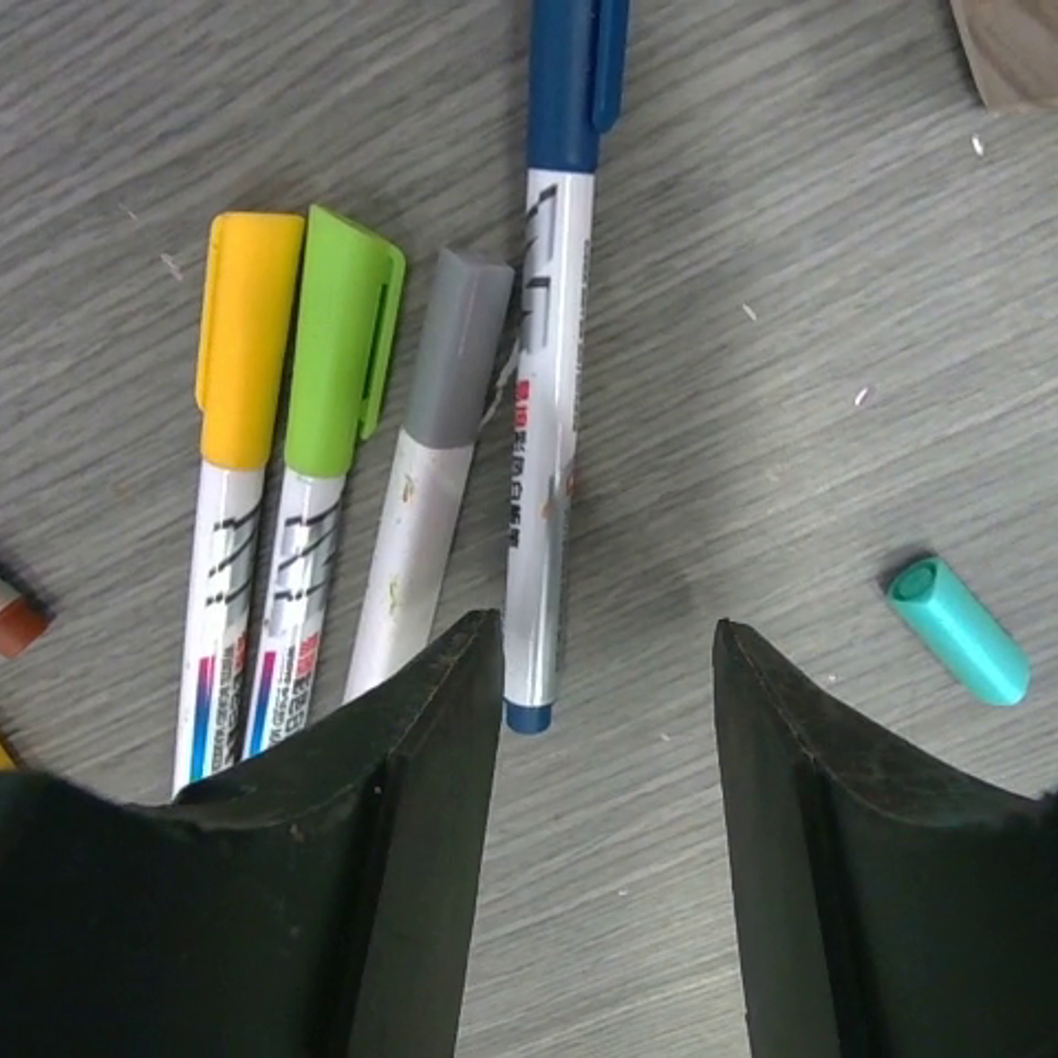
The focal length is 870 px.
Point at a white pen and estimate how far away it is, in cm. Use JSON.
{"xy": [472, 287], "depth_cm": 13.1}
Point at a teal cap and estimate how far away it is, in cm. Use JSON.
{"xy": [933, 600], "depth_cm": 15.3}
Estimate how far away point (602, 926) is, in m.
0.20
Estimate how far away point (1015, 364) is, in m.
0.15
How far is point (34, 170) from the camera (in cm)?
13.3
